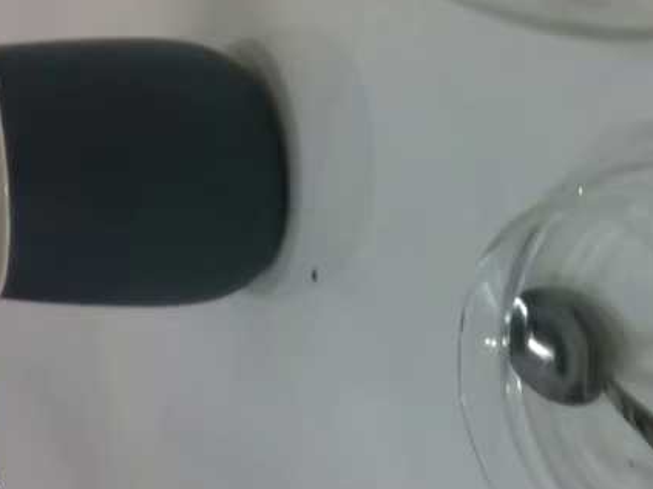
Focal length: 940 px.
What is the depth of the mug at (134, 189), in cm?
30.6
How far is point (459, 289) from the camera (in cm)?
25.1
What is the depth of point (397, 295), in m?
0.277
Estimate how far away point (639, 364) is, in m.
0.200
